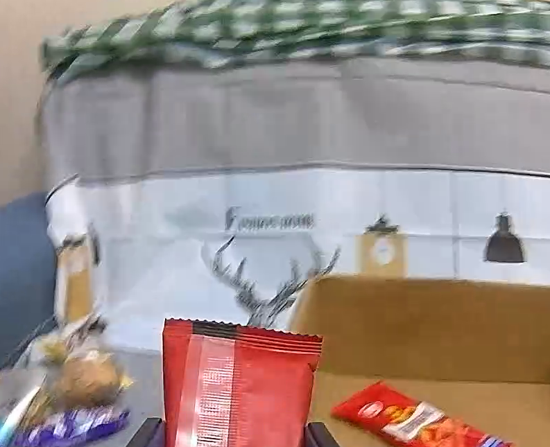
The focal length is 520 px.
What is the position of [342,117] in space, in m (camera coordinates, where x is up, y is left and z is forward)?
(0.149, -0.094, 0.708)

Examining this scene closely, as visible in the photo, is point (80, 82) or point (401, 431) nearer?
point (401, 431)

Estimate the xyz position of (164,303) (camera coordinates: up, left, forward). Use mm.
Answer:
(-109, 154, 703)

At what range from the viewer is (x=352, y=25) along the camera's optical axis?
2.300 feet

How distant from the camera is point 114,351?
1.982 feet

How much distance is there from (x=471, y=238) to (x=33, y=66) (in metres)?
0.864

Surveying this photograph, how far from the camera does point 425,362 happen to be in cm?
46.8

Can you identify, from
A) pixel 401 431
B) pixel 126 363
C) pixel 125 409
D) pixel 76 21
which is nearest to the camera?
pixel 401 431

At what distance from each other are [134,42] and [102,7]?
27.2 cm

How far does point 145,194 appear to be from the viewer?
0.740 m

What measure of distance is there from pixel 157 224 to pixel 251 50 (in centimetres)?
28.6

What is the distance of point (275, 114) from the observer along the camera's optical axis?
72.2 cm

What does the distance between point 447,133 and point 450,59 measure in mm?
113

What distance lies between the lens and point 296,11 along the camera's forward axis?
72.5 centimetres

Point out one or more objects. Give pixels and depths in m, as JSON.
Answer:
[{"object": "green checked cloth", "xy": [415, 21], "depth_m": 0.694}, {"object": "red snack pack", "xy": [422, 426], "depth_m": 0.384}, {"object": "red foil packet", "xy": [238, 436], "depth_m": 0.130}]

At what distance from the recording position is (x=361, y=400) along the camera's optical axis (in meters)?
0.425

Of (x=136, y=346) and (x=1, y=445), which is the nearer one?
(x=1, y=445)

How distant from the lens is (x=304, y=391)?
0.143 m
